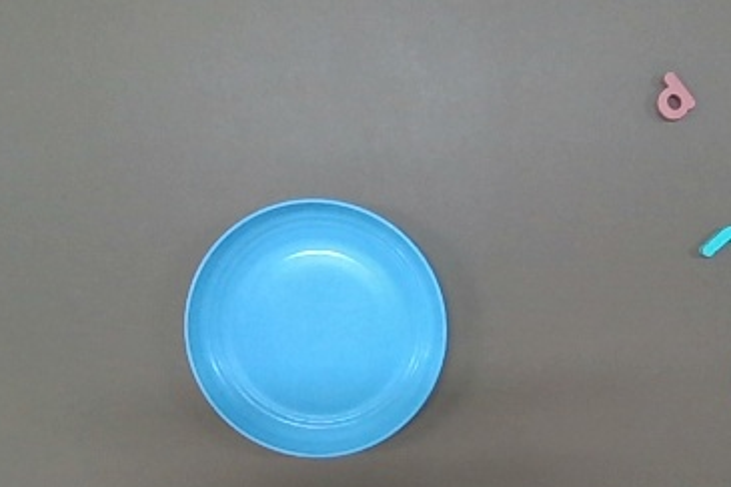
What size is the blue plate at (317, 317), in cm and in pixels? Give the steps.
Real size ≈ 19.7 cm
Edge pixels: (187, 327), (445, 327)
Size in pixels = 445 - 187 = 258 px
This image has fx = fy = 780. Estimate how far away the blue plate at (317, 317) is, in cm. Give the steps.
Depth = focal length × real size / size in pixels = 780 × 19.7 / 258 = 59.6 cm
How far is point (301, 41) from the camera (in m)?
0.578
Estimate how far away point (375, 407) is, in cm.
60.9
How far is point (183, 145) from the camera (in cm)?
59.0
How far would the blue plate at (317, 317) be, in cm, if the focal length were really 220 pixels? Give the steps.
Depth = focal length × real size / size in pixels = 220 × 19.7 / 258 = 16.8 cm
